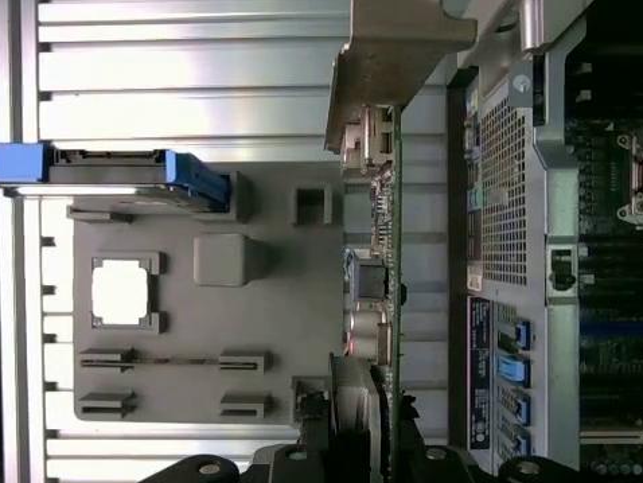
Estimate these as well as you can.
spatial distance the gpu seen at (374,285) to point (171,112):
34.7 centimetres
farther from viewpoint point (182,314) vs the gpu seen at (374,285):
Point (182,314)
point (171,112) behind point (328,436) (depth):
31.7 centimetres
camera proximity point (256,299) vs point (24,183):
Point (24,183)
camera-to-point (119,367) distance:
40.1 centimetres
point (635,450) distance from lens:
39.5 centimetres
